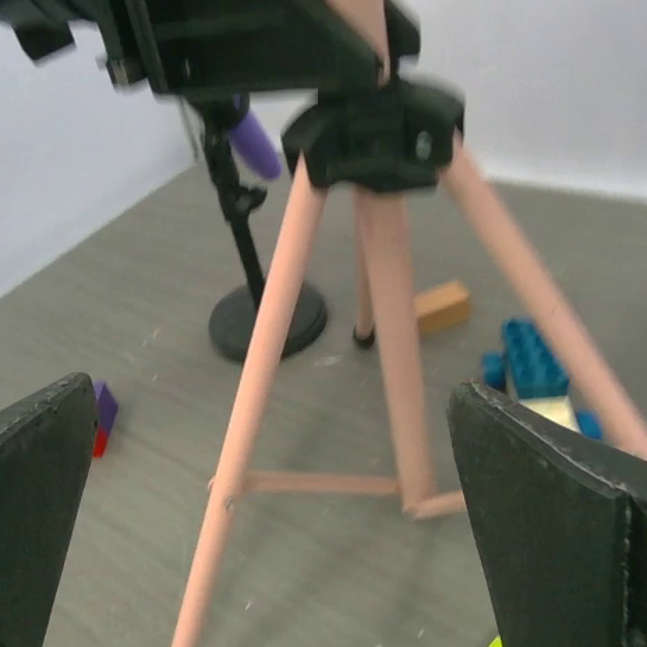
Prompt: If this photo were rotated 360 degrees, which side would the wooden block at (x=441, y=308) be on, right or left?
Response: right

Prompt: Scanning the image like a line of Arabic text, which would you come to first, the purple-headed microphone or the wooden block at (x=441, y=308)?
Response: the wooden block

